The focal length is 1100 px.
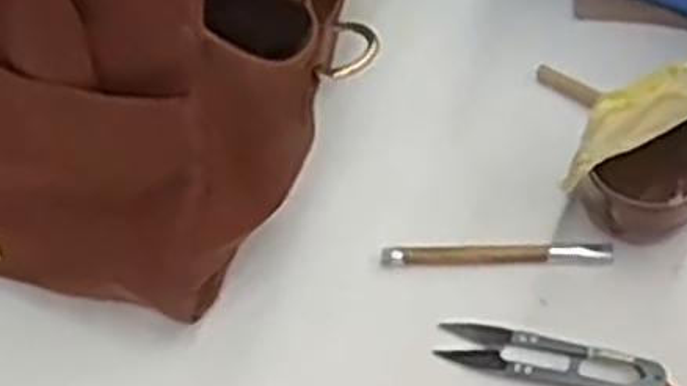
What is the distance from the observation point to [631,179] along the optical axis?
534mm

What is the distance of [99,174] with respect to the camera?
47.3 centimetres

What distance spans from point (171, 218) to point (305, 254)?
3.24 inches

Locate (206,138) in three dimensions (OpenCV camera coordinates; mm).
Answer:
(-56, -22, 453)

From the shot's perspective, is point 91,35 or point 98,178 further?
point 98,178

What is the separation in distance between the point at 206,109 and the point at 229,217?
60 millimetres

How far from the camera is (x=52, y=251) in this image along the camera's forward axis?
1.709 feet

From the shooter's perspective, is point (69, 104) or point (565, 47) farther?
point (565, 47)

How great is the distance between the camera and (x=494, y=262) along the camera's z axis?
525mm

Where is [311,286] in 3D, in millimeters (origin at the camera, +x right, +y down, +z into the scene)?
(-16, 46, 541)

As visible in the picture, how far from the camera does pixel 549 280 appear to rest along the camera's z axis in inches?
20.42

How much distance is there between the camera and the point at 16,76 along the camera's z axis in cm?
44.7

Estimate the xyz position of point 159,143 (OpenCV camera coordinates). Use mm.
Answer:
(-76, -20, 456)

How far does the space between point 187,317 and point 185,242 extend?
0.042 metres

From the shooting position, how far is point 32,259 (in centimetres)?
52.8

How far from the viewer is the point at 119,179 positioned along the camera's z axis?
0.474m

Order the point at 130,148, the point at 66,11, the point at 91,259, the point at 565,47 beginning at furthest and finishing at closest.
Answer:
the point at 565,47 > the point at 91,259 > the point at 130,148 > the point at 66,11

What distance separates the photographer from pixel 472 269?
0.525 meters

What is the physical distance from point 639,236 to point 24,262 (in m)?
0.296

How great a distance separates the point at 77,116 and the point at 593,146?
22.4 centimetres

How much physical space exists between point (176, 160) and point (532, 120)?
20.0 cm

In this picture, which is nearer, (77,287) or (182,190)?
(182,190)

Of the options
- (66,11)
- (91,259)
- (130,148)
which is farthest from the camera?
(91,259)
